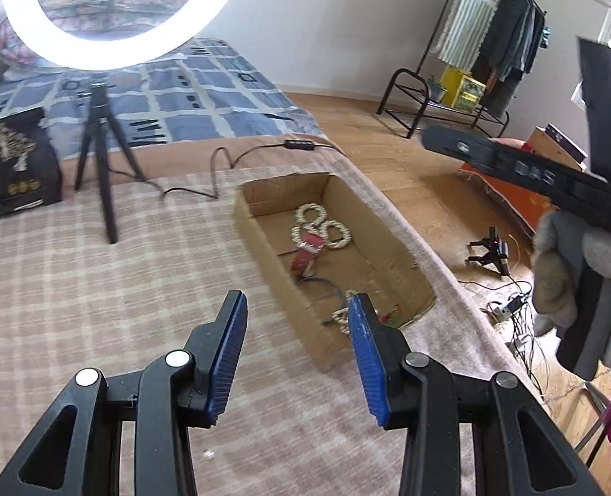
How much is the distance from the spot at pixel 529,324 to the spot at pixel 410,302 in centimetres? Approximately 92.0 cm.
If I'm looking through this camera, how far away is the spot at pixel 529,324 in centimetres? It's about 93.6 cm away.
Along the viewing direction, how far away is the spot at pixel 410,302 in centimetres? Roughly 40.1 cm.
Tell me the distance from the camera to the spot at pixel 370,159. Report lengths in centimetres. 140.8 cm or so.
